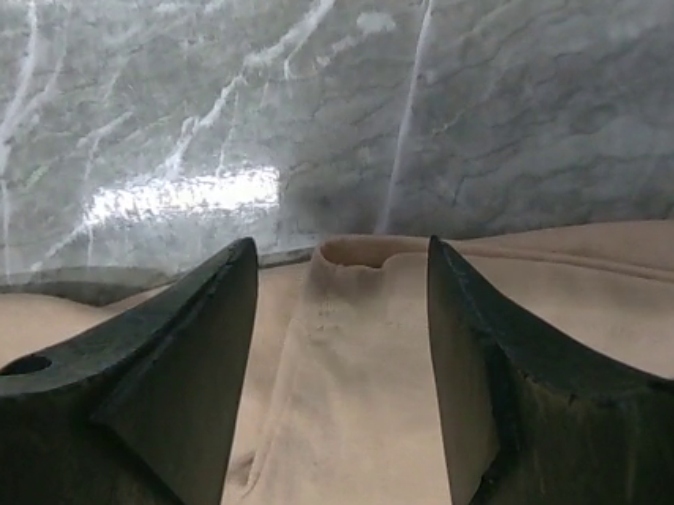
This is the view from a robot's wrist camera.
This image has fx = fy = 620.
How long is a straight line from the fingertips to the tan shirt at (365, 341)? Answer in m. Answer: 0.032 m.
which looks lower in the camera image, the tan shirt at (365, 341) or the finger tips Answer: The tan shirt at (365, 341).
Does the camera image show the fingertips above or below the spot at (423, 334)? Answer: Above.
